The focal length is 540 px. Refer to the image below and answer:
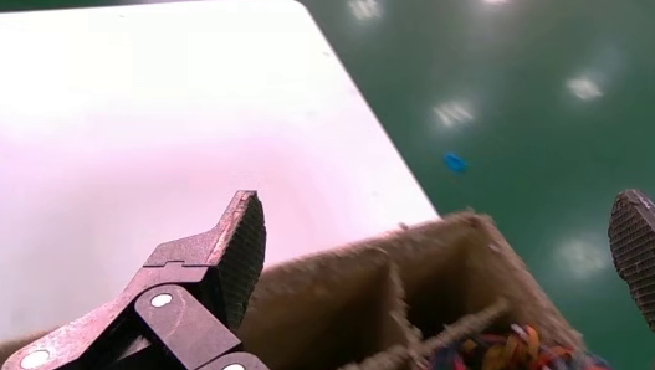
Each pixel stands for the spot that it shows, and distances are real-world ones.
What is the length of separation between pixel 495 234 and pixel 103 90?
714mm

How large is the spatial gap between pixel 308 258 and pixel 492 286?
0.496 ft

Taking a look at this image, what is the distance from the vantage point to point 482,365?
0.382m

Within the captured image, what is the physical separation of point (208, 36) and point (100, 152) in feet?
1.069

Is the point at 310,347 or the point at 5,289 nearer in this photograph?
the point at 310,347

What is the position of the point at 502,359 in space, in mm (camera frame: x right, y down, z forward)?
(128, 127, 383)

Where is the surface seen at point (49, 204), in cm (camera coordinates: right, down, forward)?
(-35.9, 2.5, 75.9)

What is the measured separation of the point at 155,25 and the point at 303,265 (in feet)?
2.594

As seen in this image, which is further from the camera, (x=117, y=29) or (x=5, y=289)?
(x=117, y=29)

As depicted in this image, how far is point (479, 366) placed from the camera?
1.252 feet

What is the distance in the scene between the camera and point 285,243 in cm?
75.7

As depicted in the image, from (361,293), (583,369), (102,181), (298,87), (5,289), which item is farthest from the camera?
(298,87)

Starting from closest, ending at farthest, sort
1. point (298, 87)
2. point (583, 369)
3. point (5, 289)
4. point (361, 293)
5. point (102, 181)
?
point (583, 369) → point (361, 293) → point (5, 289) → point (102, 181) → point (298, 87)

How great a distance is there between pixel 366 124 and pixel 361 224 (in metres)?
0.216

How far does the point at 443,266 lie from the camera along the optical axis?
1.468 feet

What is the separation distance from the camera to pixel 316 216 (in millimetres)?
796

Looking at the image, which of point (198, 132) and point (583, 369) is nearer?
point (583, 369)

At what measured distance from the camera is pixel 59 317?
656 millimetres

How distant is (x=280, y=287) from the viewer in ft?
1.276

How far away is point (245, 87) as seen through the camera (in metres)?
0.960

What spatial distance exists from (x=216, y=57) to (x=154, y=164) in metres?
0.270

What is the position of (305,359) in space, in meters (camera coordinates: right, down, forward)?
(-0.017, 0.148, 0.470)

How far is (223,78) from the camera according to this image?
0.966 metres
